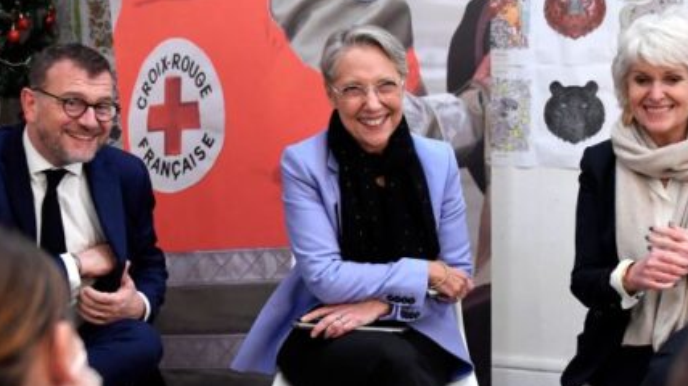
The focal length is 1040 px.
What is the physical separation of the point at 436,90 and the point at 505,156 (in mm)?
437

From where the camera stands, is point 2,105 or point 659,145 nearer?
point 659,145

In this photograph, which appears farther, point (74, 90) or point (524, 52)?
point (524, 52)

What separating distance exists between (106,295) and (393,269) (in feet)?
2.17

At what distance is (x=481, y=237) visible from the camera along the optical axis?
122 inches

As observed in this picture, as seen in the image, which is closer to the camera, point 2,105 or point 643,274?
point 643,274

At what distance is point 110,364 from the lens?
93.0 inches

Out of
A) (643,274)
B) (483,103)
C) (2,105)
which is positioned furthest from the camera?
(2,105)

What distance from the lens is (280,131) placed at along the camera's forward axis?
3042 mm

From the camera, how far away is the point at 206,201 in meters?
3.11

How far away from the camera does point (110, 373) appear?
235 cm

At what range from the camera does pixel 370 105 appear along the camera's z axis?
248 cm

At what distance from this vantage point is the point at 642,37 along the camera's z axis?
2331 millimetres

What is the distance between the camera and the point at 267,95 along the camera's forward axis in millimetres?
3028

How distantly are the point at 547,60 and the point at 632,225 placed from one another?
973 millimetres

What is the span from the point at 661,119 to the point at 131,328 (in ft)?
4.31

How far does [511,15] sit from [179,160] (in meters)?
1.10

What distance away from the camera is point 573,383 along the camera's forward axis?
91.5 inches

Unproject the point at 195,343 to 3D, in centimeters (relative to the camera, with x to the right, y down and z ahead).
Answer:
(-45, 46, 319)

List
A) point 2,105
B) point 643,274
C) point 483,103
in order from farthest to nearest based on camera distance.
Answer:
point 2,105 > point 483,103 > point 643,274

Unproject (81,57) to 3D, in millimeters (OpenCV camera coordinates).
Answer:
(-613, -317, 2448)

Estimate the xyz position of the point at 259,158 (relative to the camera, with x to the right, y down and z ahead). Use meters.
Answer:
(-0.25, -0.10, 3.06)

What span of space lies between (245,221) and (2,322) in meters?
2.15
